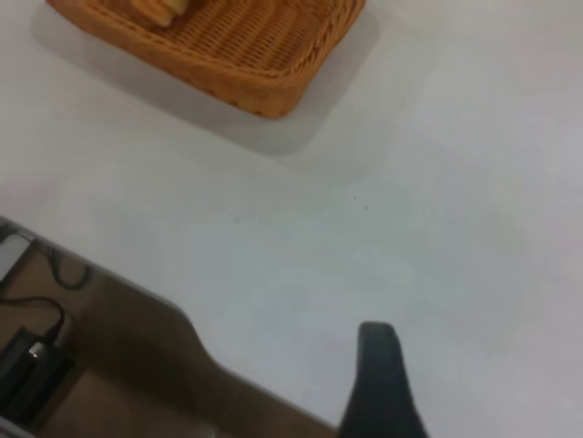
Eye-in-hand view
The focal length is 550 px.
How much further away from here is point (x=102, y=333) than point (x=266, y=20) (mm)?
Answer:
Approximately 737 mm.
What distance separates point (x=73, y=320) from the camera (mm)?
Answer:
Approximately 1287 mm.
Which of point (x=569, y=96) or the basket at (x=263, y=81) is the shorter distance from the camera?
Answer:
The basket at (x=263, y=81).
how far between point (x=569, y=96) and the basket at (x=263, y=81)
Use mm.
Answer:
Approximately 314 mm.
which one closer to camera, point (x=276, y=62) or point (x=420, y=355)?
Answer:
Point (x=420, y=355).
